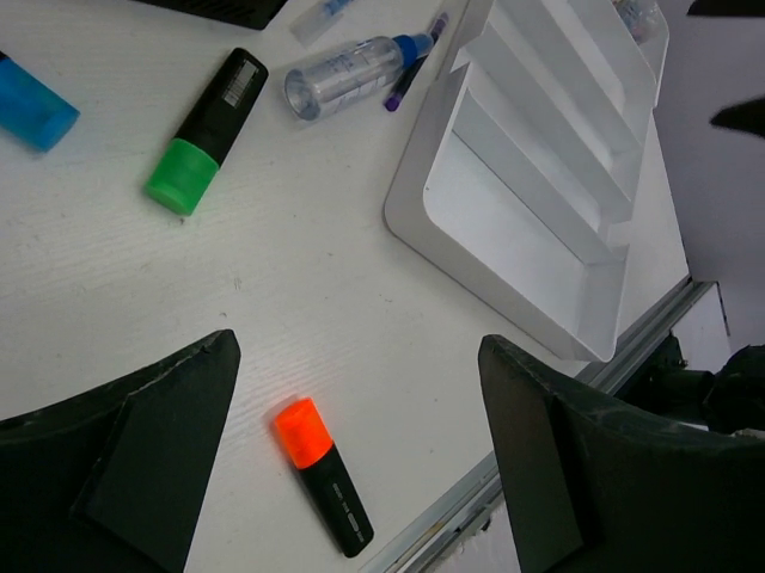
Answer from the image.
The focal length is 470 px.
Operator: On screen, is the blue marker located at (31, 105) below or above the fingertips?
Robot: above
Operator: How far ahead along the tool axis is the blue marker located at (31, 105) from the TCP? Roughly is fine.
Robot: 11 cm
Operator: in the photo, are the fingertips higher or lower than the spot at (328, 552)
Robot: higher
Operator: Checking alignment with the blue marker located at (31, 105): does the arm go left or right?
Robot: left
